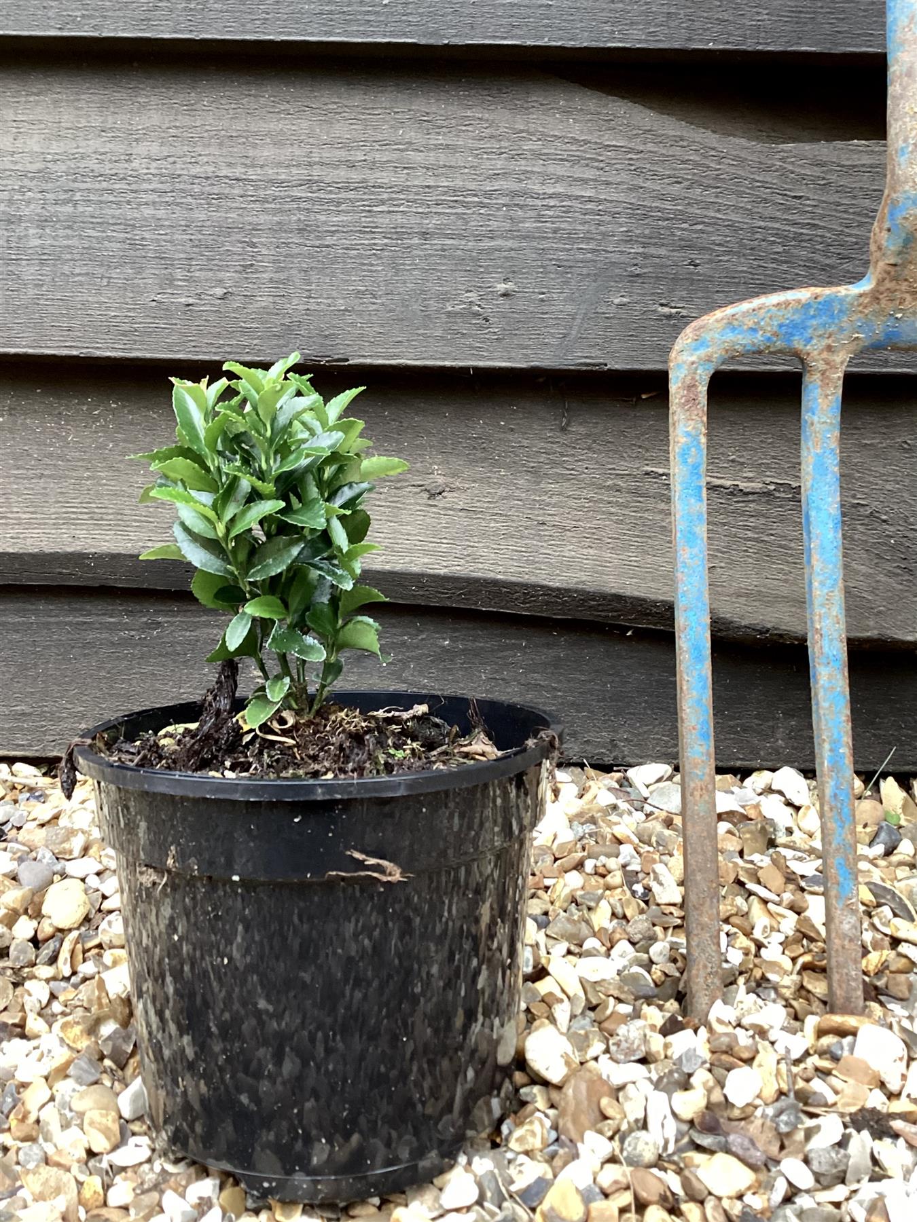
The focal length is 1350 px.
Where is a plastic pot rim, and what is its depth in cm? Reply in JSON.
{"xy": [312, 786], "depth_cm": 43.0}
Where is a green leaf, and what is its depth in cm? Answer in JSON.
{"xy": [189, 413], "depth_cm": 47.9}
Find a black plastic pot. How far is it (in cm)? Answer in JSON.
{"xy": [325, 956], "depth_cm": 44.2}
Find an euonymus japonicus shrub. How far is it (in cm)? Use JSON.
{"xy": [272, 525], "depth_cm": 48.4}
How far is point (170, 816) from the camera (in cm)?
44.7
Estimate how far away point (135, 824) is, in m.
0.459
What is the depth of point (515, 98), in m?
0.660
